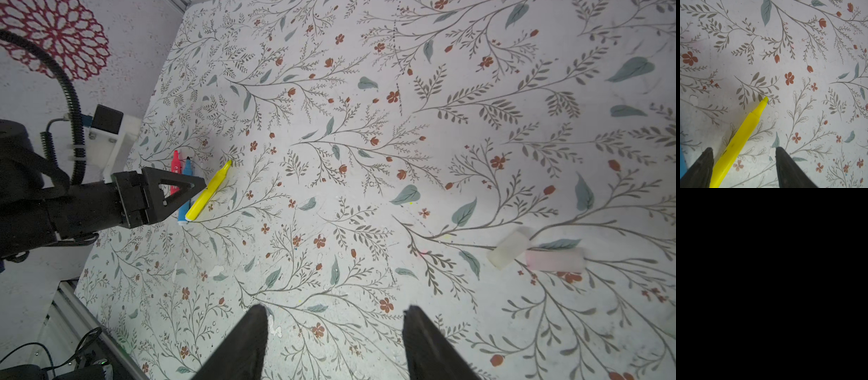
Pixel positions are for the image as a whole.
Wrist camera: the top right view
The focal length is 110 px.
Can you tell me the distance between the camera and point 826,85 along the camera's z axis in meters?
0.194

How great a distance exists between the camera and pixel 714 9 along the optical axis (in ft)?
0.351

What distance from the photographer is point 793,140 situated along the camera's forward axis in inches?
6.34

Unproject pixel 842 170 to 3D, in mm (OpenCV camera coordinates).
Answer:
(105, 117, 209)

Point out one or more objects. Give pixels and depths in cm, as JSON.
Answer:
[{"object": "yellow pen", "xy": [742, 130], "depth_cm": 11.3}]

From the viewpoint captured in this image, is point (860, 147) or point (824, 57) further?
point (860, 147)

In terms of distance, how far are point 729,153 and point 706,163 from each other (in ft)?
0.138

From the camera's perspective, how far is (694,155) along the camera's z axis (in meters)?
0.095

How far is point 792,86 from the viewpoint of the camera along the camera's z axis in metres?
0.161

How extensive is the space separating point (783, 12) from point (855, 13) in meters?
0.149

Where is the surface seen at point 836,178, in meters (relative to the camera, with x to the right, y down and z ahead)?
(0.095, 0.125, 0.203)

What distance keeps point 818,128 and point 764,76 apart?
0.115m

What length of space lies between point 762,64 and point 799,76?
60 millimetres

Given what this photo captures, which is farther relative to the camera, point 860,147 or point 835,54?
point 860,147

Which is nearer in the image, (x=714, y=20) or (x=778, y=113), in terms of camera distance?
(x=714, y=20)

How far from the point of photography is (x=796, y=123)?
0.537 feet

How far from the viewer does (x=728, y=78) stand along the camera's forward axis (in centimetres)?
11.4

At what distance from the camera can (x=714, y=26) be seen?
10.7cm
